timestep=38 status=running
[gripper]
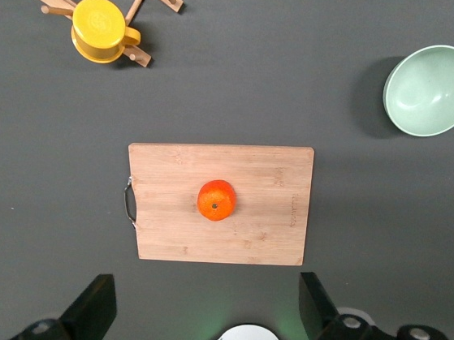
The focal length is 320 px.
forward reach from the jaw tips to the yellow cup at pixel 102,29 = 27.9cm.
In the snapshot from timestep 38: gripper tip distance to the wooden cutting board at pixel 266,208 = 43.4cm.
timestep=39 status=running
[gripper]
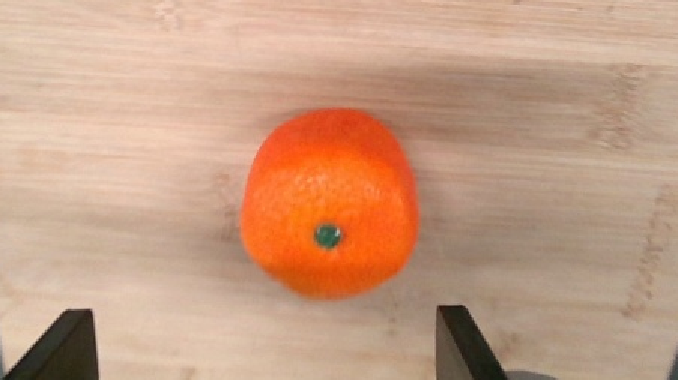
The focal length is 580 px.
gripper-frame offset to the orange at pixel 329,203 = Right 1.9cm; up 3.3cm; forward 3.6cm.
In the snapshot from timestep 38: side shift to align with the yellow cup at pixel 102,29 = Left 15.9cm.
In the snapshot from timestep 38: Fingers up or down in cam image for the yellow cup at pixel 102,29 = Up.
